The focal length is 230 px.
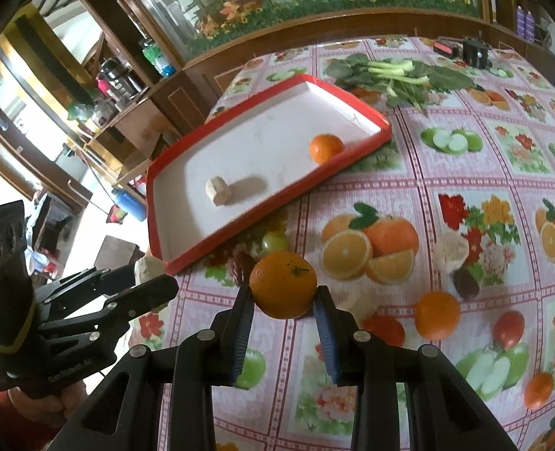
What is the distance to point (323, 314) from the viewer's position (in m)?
0.093

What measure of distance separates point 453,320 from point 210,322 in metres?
0.206

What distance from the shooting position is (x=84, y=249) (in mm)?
1908

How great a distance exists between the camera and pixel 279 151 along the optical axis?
0.271 metres

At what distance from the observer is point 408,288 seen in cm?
15.7

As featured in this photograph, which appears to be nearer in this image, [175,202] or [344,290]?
[344,290]

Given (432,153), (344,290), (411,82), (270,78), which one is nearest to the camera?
(344,290)

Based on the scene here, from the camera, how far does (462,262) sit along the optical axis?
0.131m

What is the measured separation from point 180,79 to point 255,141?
1.164 meters

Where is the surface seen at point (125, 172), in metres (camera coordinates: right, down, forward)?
(-0.965, -0.341, 1.202)

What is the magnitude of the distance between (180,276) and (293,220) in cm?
13.8

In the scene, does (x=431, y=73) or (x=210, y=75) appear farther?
(x=210, y=75)

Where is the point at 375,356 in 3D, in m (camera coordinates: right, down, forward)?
(0.032, 0.043, 0.062)

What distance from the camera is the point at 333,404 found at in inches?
5.22

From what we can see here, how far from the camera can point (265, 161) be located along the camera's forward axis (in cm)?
27.0

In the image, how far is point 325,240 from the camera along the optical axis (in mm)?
204

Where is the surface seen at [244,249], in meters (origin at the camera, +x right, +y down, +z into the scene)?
(-0.034, 0.024, 0.230)

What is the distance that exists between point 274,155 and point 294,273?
0.643 feet

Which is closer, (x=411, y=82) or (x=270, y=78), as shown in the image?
(x=411, y=82)

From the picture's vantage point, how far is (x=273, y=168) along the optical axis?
260mm

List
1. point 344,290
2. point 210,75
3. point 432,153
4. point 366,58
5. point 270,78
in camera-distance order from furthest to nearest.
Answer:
point 210,75 > point 270,78 > point 366,58 > point 432,153 > point 344,290

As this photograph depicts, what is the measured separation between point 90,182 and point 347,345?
4048mm

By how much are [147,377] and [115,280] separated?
12.6cm
